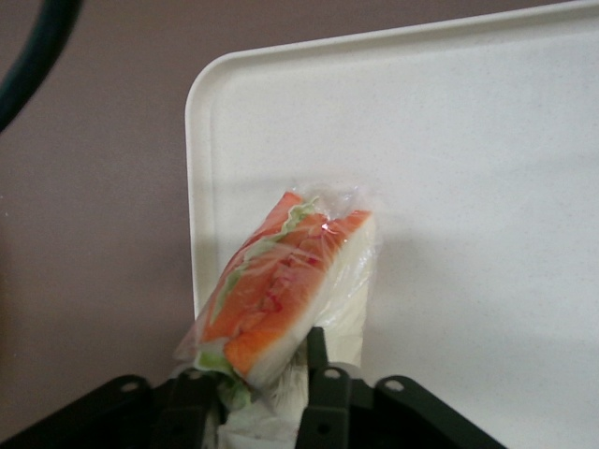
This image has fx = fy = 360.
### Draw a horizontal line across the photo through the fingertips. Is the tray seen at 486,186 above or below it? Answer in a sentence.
The tray seen at 486,186 appears above the fingertips in the photo.

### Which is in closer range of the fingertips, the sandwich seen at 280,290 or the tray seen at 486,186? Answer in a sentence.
The sandwich is the closer one.

